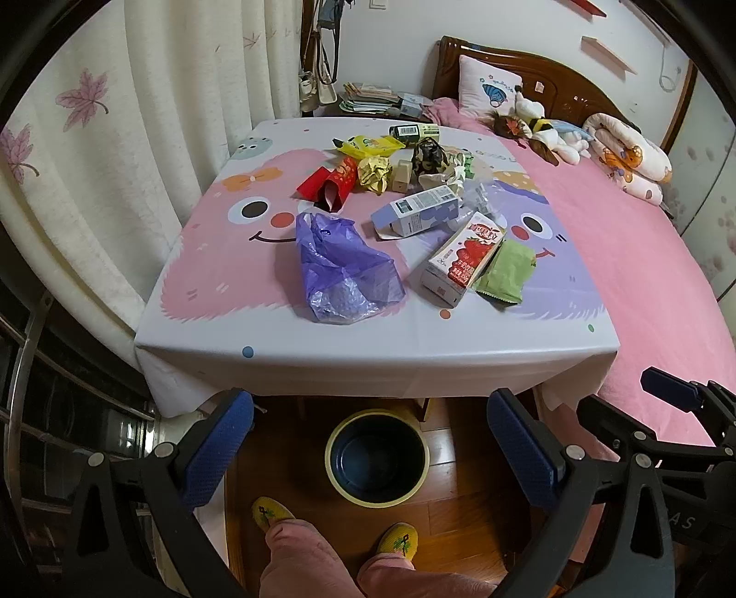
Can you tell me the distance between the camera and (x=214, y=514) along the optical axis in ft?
1.747

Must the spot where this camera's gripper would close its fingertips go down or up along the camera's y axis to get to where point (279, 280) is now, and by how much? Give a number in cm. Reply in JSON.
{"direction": "up", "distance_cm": 6.9}

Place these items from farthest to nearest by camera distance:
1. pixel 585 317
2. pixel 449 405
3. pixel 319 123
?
pixel 449 405 → pixel 319 123 → pixel 585 317

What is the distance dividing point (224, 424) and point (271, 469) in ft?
2.685

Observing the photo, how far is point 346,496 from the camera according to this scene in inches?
20.38

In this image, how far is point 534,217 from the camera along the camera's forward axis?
422mm

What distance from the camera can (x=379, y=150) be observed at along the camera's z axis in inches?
17.23

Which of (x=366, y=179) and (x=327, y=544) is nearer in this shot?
(x=366, y=179)

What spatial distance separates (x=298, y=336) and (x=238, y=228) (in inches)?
7.75

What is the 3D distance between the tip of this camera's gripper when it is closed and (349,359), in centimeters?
14.0

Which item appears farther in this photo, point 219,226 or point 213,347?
point 219,226

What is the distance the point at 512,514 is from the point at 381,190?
1.021 m

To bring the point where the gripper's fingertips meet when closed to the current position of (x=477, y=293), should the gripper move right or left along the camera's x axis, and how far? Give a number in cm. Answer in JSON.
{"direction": "right", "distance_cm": 13.1}

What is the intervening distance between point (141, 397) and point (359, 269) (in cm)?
60.0

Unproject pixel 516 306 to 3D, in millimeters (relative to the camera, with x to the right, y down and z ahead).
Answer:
(183, -5, 311)

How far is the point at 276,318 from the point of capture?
11.23 inches

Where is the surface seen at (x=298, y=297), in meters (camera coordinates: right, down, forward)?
(-0.073, -0.014, 0.301)

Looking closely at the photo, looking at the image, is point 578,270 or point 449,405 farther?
point 449,405

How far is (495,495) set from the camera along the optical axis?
2.348 ft

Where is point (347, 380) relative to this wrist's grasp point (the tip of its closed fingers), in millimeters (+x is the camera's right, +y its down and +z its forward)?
(-21, 41, 171)

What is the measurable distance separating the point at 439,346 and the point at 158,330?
317 mm

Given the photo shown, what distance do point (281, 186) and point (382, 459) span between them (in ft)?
2.506

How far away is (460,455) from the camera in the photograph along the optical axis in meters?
0.794

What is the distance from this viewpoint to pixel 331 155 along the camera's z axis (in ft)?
1.565

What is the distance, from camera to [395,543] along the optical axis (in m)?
0.594

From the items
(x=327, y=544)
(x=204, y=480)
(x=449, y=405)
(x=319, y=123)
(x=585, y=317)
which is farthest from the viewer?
(x=449, y=405)

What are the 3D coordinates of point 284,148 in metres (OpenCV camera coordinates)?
(-0.166, -0.330, 0.493)
